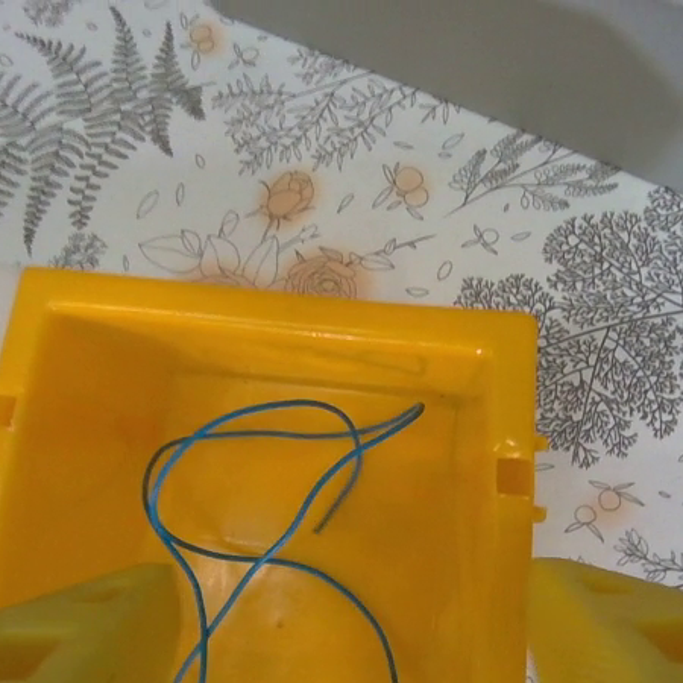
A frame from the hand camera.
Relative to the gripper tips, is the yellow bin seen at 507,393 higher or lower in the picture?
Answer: higher
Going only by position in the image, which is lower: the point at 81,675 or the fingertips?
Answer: the point at 81,675
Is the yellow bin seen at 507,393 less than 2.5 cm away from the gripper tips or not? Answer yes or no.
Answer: no
